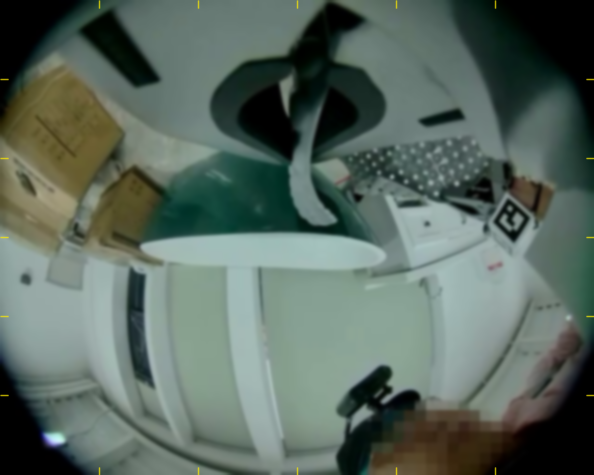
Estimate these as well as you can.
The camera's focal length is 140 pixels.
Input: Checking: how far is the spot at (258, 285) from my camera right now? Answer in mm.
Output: about 1106 millimetres
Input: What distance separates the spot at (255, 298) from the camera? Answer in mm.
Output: about 1002 millimetres
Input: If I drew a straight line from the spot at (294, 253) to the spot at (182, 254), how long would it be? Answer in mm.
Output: about 807 millimetres
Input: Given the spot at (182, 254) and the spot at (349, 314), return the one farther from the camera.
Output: the spot at (349, 314)
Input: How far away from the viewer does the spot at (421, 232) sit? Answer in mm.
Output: about 559 millimetres
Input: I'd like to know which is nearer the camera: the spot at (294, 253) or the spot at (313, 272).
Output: the spot at (294, 253)
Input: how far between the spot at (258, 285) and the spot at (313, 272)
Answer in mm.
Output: about 472 millimetres
